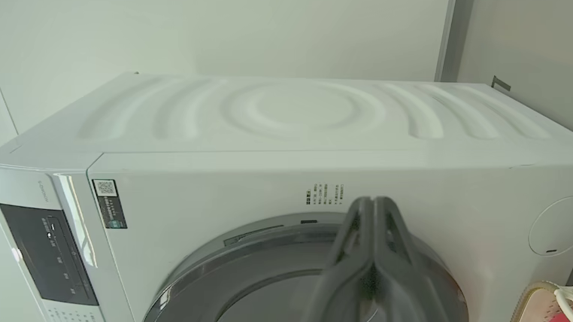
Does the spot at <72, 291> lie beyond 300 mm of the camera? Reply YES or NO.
YES
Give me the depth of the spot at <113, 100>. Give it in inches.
Somewhere near 26.4 in.
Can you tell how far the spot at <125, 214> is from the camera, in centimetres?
Roughly 45.4 cm from the viewpoint.
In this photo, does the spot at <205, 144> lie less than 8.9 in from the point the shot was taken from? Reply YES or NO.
NO
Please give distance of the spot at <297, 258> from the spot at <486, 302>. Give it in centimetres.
Around 30.9 cm.
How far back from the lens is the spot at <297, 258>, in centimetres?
I'd say 44.9 cm.
